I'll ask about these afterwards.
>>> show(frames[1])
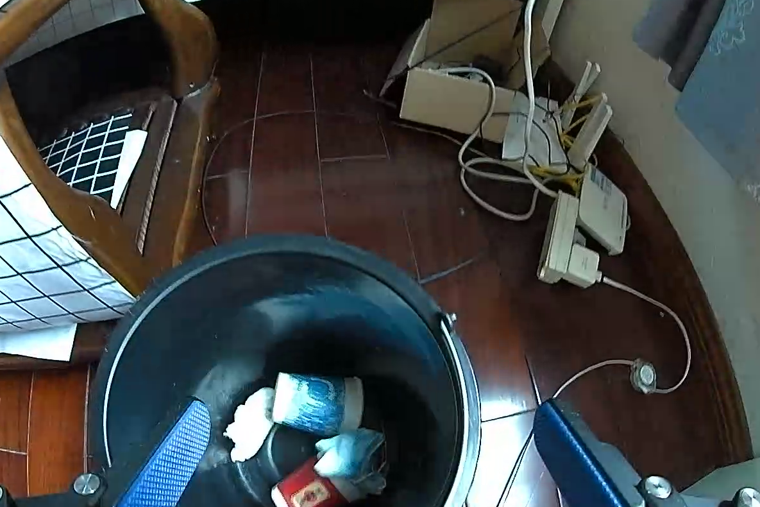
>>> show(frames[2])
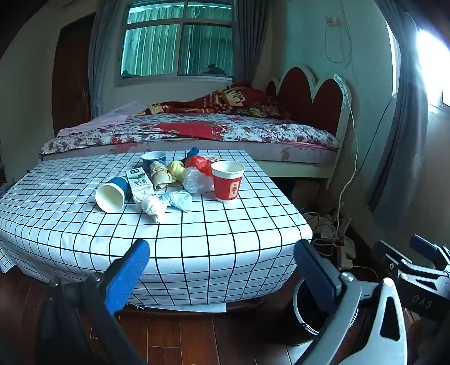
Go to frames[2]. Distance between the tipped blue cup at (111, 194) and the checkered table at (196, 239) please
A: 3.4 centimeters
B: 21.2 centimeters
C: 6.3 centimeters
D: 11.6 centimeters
B
